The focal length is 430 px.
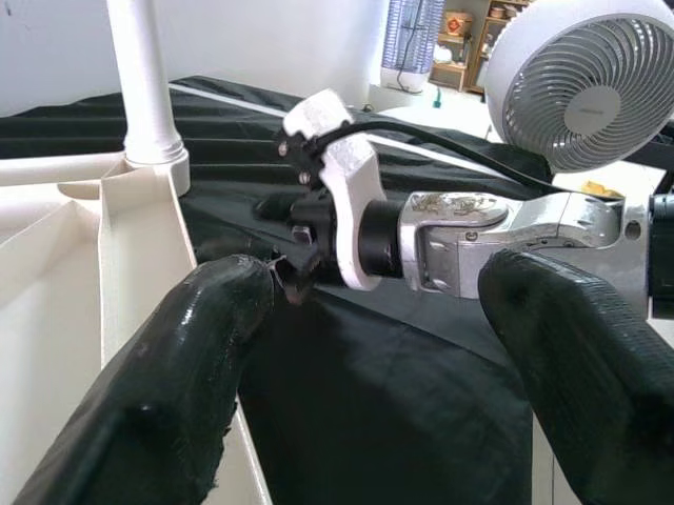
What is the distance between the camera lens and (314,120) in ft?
0.745

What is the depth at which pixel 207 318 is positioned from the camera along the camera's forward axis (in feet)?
0.227

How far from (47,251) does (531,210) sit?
341 mm

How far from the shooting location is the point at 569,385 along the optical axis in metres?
0.068

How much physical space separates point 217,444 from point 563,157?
0.789 m

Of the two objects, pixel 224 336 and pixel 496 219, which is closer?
pixel 224 336

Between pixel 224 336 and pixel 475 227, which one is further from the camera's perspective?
pixel 475 227

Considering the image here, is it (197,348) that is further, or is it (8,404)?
(8,404)

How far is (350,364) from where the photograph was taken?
310 mm

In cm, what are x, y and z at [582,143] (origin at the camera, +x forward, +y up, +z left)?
(70.4, 17.6, -39.7)

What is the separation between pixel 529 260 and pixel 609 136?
0.747 meters

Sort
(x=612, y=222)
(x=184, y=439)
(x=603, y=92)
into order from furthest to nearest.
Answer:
(x=603, y=92)
(x=612, y=222)
(x=184, y=439)

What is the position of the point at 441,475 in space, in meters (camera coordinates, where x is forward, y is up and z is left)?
(0.249, -0.131, -0.058)

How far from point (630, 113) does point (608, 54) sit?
11.6cm

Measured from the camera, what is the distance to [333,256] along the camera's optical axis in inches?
10.20

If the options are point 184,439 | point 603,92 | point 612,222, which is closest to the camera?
point 184,439

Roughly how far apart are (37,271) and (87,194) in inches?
3.16

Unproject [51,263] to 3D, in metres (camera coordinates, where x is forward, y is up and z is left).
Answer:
(0.332, -0.011, 0.227)

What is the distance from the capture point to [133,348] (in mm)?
63

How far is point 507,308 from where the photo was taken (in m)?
0.087

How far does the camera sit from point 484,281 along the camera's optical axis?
0.098m

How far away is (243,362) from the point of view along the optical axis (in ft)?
0.274
